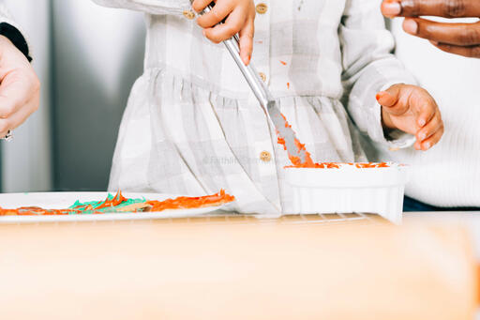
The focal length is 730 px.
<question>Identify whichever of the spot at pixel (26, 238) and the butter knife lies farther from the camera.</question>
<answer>the butter knife</answer>
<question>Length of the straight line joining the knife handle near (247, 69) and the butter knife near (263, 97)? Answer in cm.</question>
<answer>3.0 centimeters</answer>
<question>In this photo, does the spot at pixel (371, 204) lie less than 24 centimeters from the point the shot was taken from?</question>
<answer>no</answer>
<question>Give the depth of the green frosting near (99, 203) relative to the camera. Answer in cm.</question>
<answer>57.3 centimeters</answer>
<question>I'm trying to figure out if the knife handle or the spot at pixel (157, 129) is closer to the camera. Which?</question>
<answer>the knife handle</answer>
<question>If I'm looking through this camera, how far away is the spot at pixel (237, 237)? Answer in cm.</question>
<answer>33.9 centimeters</answer>
